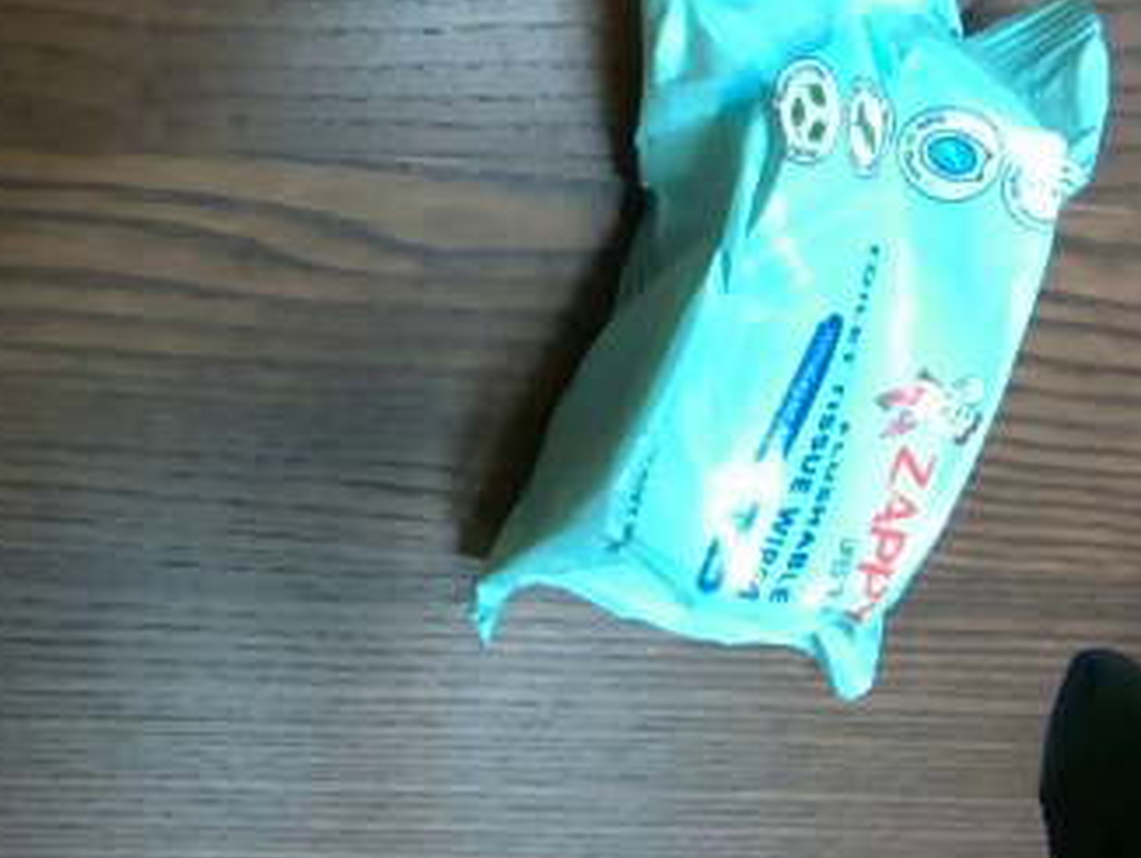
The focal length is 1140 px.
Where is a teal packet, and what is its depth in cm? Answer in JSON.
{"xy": [869, 148], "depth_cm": 15.8}
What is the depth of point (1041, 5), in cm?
18.8
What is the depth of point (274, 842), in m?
0.23
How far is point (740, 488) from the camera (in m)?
0.18
